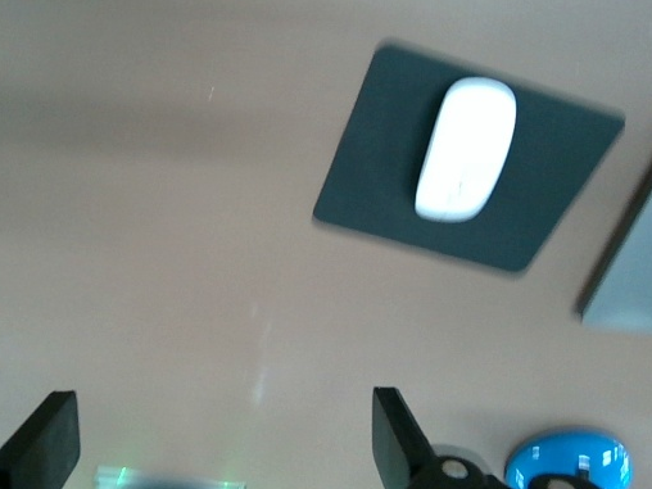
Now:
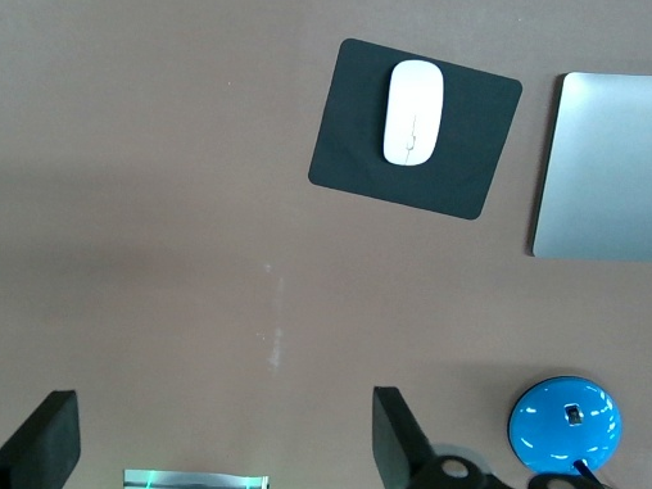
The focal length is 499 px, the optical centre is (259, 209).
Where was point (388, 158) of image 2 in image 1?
[420, 211]
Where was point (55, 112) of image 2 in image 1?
out of view
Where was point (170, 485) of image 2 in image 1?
[143, 482]
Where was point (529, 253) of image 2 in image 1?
[576, 312]
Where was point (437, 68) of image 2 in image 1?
[510, 95]
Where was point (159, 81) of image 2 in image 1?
[115, 83]
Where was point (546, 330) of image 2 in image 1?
[572, 385]
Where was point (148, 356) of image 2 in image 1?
[116, 378]
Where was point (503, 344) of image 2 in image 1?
[519, 394]
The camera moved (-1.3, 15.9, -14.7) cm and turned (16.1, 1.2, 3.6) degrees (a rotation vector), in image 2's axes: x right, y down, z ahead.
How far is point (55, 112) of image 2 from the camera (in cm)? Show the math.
In image 1: out of view, so can't triangulate
Estimated depth ≈ 54.5 cm
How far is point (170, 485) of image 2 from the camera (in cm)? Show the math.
In image 1: (143, 482)
Lens distortion: small
With the camera's turn undone = (143, 482) rotated by (-16.1, -1.2, -3.6) degrees = (129, 716)
Shift in y = 716 − 485 = 231 px
Pixels from centre = 716 − 209 = 507 px
Depth = (focal length × move down − pixels from centre × move ahead) / shift = (499 × 15.9 − 507 × (-14.7)) / 231 = (7934.1 − (-7452.9)) / 231 = 15387 / 231 = 66.6 cm
